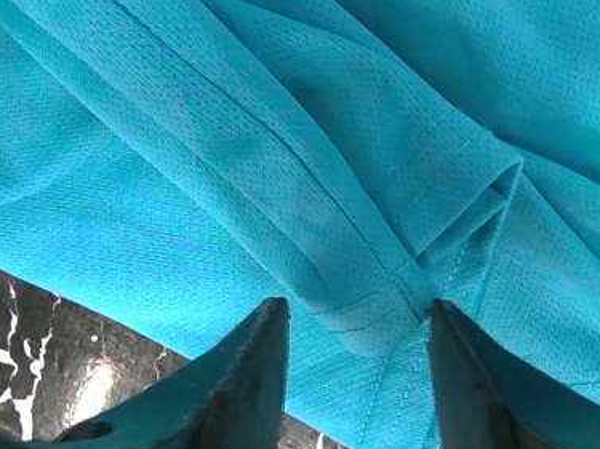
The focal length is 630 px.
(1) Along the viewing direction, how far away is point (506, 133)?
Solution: Somewhere near 14.3 cm.
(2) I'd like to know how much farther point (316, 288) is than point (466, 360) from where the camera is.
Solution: Just about 5.3 cm.
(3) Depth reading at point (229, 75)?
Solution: About 13.0 cm from the camera.
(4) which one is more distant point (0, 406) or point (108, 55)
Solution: I'd go with point (0, 406).
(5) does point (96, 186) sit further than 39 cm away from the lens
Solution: no
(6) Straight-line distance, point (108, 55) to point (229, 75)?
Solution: Close to 2.4 cm.
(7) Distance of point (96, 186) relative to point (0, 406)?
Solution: That's roughly 10.2 cm.
